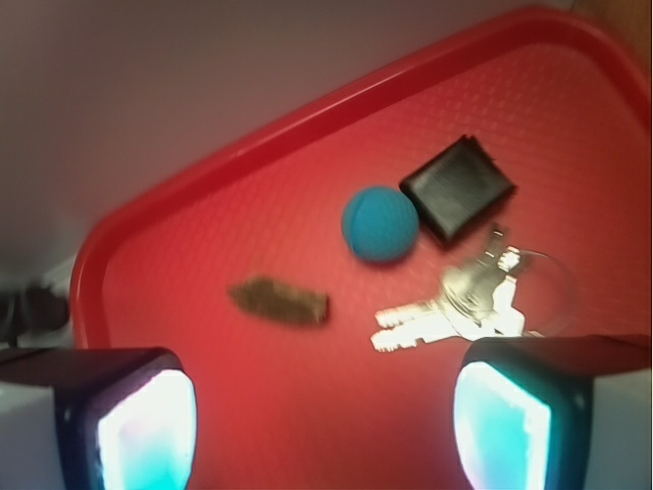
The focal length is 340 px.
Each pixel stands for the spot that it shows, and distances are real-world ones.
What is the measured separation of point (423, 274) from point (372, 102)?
0.113 meters

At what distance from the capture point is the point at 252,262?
0.708ft

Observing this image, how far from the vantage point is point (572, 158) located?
18.1 centimetres

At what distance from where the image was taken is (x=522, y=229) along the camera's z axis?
181 mm

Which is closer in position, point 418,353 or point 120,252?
point 418,353

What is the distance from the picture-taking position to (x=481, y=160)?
176mm

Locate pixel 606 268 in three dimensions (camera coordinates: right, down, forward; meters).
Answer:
(0.158, 0.010, 0.167)

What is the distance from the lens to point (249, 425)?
197mm

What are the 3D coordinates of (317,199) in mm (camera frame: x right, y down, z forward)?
(5, -32, 213)

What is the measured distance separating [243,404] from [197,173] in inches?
5.99

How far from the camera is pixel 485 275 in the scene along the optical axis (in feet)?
0.591

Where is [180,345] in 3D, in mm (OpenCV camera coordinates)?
(-85, 63, 218)

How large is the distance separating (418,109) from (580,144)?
0.096 metres

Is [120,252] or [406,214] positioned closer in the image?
[406,214]

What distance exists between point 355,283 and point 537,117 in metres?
0.147

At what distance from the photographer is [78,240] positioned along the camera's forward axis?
0.244 m

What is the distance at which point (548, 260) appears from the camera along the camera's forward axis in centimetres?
17.5

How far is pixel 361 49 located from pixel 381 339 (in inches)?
6.72

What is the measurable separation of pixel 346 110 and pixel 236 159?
0.078 m

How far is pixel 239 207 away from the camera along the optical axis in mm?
226
